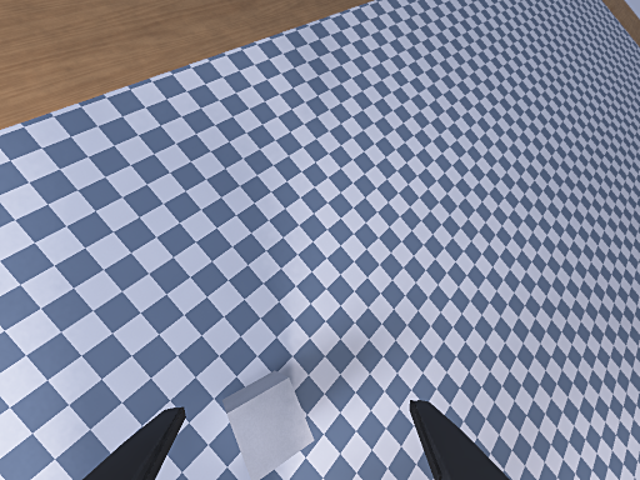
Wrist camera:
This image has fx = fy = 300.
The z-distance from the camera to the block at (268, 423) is 13.2 centimeters.
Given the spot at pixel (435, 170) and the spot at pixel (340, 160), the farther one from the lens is the spot at pixel (435, 170).
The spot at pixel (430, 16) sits 33.2 centimeters from the camera.
